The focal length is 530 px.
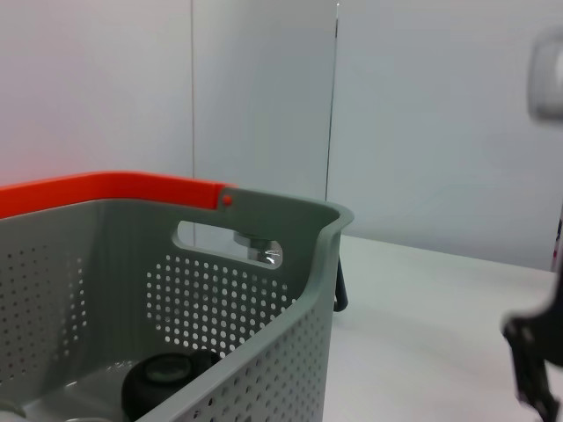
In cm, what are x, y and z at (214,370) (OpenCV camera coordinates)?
(-2.7, 7.0, 24.1)

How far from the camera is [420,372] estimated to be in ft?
1.774

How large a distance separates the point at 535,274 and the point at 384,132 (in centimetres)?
33.6

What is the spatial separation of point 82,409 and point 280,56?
545 mm

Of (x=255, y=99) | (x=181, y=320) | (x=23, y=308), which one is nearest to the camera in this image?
(x=23, y=308)

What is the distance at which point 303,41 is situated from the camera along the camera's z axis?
84.4cm

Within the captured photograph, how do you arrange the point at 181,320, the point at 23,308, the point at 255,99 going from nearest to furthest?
1. the point at 23,308
2. the point at 181,320
3. the point at 255,99

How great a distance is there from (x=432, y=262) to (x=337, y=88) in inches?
13.77

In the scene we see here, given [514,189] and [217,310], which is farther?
[514,189]

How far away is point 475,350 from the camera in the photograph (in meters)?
0.589

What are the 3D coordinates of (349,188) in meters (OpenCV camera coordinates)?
(0.138, -0.049, 0.999)

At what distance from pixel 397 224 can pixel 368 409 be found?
54.1cm

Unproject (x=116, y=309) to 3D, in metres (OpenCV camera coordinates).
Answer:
(-0.149, 0.089, 0.505)

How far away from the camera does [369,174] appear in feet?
3.207

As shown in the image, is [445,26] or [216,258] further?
[445,26]

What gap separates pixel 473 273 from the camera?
2.678ft

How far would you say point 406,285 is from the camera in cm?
76.2

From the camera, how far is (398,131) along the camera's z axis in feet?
3.079

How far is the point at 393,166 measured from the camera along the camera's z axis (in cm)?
95.6

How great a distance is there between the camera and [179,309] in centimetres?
49.4

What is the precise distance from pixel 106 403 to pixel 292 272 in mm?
200

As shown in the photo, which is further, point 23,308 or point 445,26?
point 445,26

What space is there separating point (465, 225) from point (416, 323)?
343 mm
